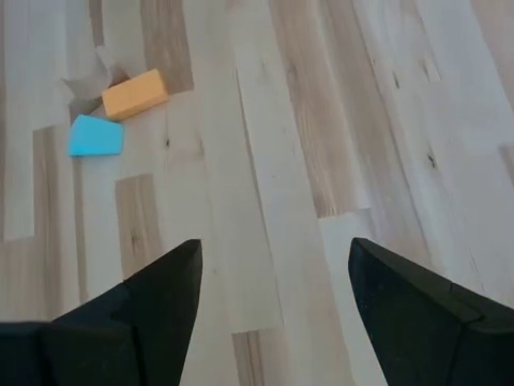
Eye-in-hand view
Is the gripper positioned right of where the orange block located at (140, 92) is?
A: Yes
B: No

A

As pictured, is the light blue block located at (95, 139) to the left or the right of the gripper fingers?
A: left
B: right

A

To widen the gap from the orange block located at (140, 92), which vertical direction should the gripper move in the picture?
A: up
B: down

B

